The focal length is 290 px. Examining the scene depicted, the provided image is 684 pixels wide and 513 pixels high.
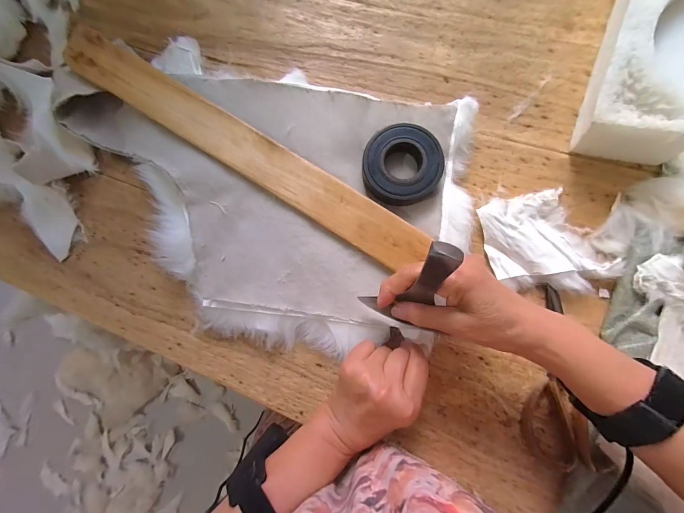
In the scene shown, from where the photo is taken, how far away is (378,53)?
0.367m

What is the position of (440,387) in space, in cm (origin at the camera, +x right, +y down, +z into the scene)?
(11.0, 14.7, 32.4)

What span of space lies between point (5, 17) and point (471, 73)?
58.4 centimetres

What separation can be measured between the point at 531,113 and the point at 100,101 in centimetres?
53.2

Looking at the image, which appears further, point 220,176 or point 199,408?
point 199,408

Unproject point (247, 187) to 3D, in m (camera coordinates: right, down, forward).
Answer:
(-0.108, -0.080, 0.332)

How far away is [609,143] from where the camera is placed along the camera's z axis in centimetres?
31.0

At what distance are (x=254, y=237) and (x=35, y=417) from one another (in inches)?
67.57

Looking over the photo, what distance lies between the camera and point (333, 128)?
33.8 cm

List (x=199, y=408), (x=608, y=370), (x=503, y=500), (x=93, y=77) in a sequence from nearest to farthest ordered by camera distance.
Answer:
(x=608, y=370), (x=503, y=500), (x=93, y=77), (x=199, y=408)

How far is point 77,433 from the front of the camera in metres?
1.299

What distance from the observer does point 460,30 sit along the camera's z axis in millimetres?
366

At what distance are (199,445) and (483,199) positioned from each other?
4.895ft

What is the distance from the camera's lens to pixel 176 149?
13.22 inches

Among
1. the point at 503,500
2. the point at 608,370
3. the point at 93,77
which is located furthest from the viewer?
the point at 93,77

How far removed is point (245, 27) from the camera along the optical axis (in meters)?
0.375

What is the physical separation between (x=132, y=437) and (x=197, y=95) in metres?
1.489

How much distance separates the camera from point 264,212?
33.1 centimetres

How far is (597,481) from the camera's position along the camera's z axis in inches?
11.85

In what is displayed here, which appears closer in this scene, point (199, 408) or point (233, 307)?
point (233, 307)

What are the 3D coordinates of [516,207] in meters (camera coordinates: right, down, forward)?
(0.198, -0.056, 0.330)
